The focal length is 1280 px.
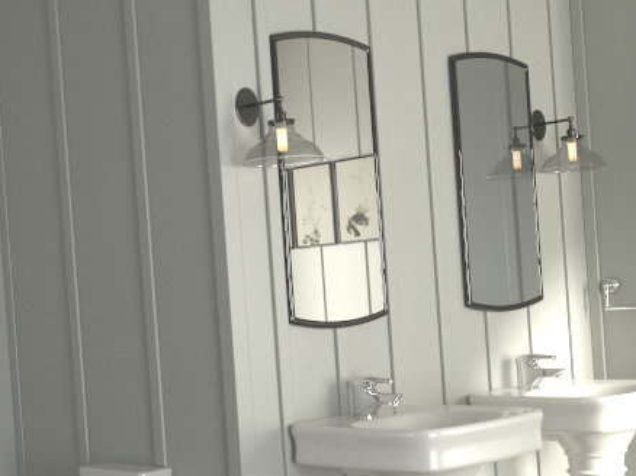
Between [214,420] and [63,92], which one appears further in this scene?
[63,92]

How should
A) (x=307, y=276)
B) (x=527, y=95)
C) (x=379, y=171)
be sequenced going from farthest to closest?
(x=527, y=95) > (x=379, y=171) > (x=307, y=276)

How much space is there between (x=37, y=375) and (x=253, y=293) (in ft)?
3.43

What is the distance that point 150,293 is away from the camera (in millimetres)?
3794

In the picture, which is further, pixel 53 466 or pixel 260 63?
pixel 53 466

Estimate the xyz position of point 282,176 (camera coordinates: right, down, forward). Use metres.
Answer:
(-0.10, -0.18, 3.70)

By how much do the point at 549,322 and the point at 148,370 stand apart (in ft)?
5.08

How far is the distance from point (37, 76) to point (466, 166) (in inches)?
57.0

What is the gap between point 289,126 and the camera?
353cm

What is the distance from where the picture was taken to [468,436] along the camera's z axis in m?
3.36

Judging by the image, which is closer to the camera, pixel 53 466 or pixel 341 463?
pixel 341 463

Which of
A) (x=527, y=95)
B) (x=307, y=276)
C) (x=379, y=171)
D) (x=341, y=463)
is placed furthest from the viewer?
(x=527, y=95)

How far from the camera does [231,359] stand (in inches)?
139

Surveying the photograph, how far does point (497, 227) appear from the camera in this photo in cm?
440

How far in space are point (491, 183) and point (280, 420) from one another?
124 cm

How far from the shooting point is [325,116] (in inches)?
152

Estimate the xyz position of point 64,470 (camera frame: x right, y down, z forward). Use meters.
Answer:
(-0.84, 0.77, 4.16)

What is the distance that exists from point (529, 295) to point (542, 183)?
419mm

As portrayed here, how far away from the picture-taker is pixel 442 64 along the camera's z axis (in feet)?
14.1

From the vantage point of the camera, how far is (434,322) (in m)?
4.16

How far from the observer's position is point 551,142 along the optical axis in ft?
15.4

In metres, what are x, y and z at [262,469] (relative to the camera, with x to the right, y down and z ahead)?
(-0.16, 0.65, 3.59)

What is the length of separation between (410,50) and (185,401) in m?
1.36
